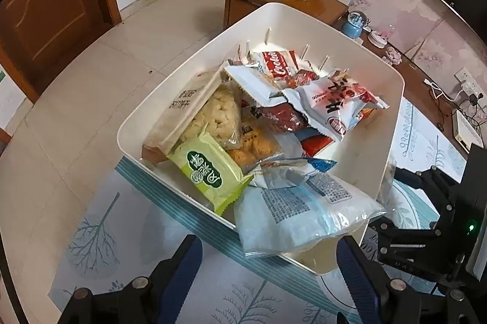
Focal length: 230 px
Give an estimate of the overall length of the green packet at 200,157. 6.3 cm
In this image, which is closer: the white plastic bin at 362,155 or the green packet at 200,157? the green packet
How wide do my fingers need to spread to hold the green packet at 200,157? 3.6 cm
